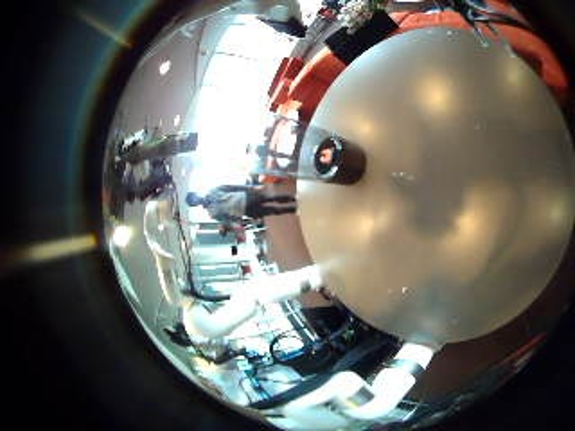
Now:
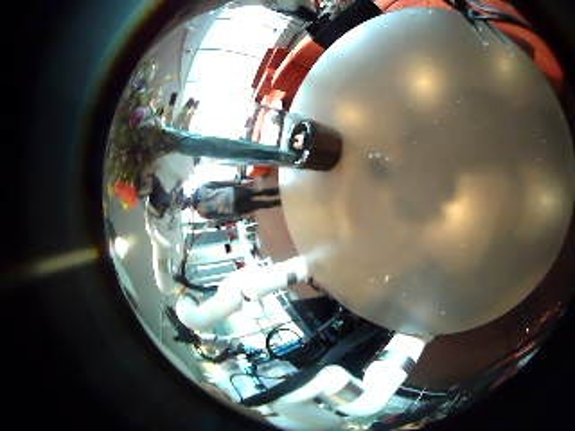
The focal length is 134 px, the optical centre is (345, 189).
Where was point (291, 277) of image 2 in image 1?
[305, 286]
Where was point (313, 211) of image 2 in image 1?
[331, 222]
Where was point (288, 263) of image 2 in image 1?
[301, 272]
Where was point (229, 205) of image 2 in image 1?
[240, 209]
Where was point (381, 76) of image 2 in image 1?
[403, 98]
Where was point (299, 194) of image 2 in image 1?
[318, 207]
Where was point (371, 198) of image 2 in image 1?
[390, 213]
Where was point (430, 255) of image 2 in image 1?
[444, 268]
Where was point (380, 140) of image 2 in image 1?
[401, 160]
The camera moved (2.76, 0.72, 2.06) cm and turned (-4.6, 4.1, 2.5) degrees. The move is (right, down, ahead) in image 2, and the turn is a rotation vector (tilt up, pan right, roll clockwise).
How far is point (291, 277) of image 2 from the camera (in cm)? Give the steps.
In image 1: (305, 286)
Lens distortion: too large to triangulate
Depth by eye: about 40.4 cm
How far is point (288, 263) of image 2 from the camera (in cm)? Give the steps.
In image 1: (301, 272)
Lens distortion: too large to triangulate
Depth by eye: about 44.4 cm
